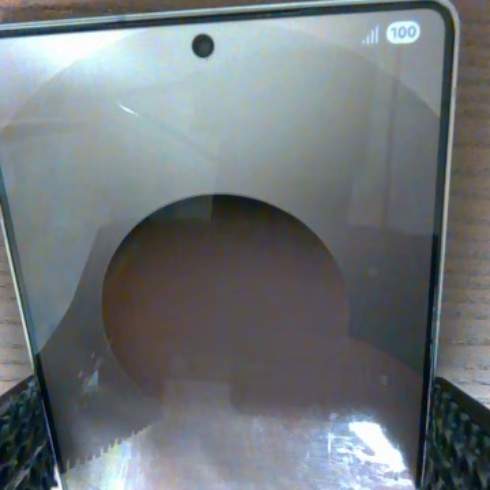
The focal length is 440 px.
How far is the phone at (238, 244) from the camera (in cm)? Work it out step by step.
True size: about 7.7 cm
Opposite edges: (6, 246), (442, 244)
Size in the image = sqrt((442 - 6)^2 + (246 - 244)^2) = 436 px
Depth = focal length * true size / size in the image = 440 * 7.7 / 436 = 7.8 cm
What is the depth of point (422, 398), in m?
0.086
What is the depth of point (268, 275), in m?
0.079
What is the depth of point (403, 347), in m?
0.082
